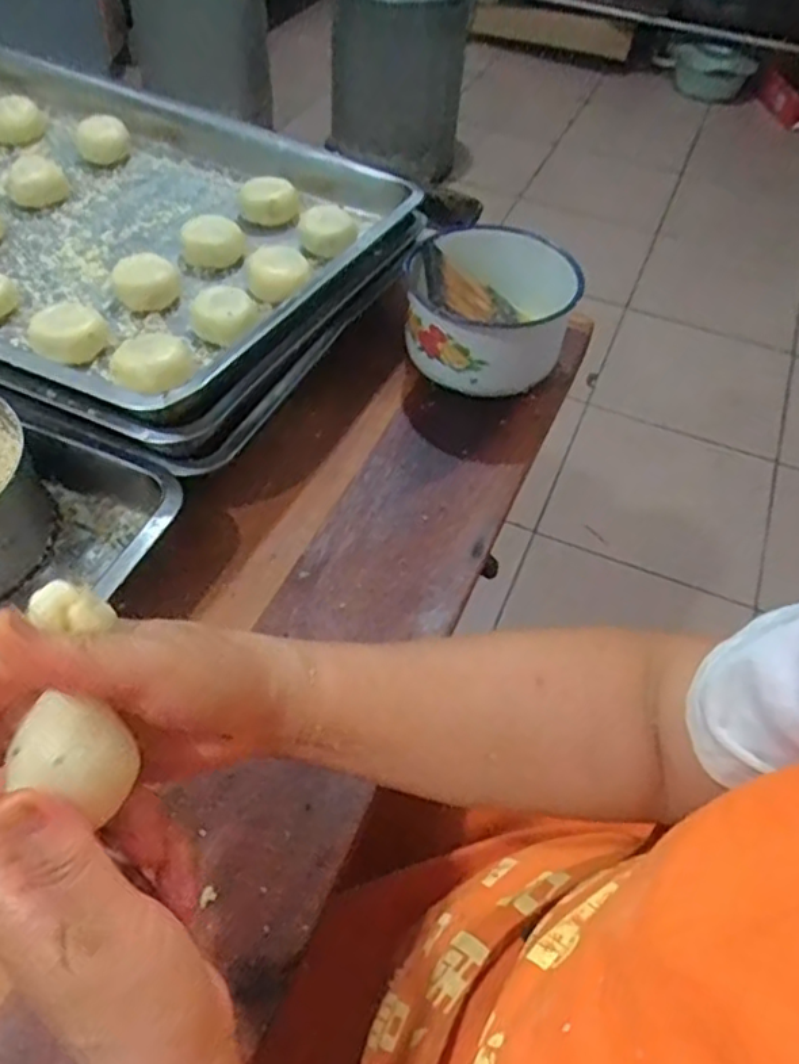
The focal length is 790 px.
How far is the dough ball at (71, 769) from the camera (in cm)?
27.7
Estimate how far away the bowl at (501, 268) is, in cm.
69.4
